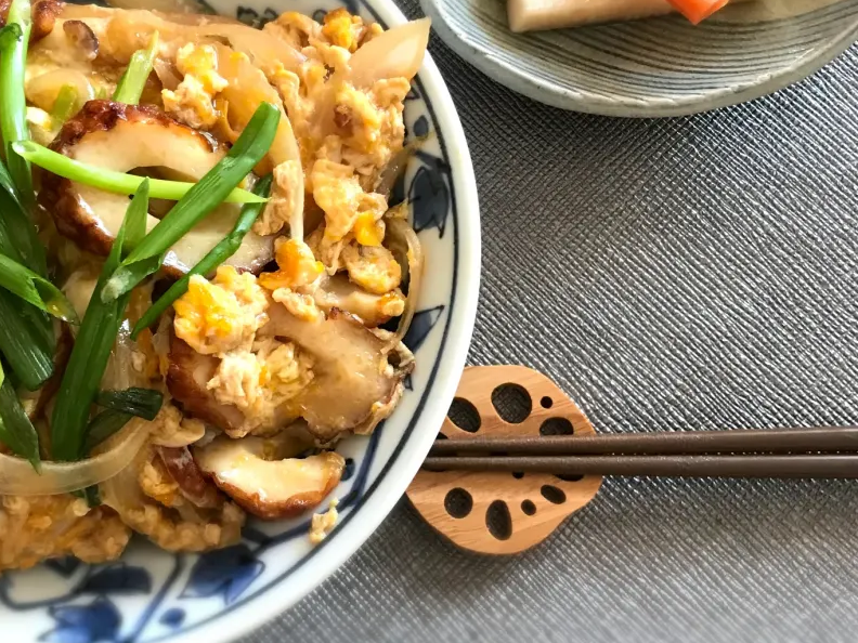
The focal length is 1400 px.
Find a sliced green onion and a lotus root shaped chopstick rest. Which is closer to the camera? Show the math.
Sliced green onion: at (94, 343), depth ≈ 28.6 cm
Lotus root shaped chopstick rest: at (504, 493), depth ≈ 33.5 cm
Comparison: 28.6 < 33.5
Answer: sliced green onion
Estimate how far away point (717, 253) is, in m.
0.364
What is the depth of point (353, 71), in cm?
31.3
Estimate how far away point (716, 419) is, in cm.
34.9
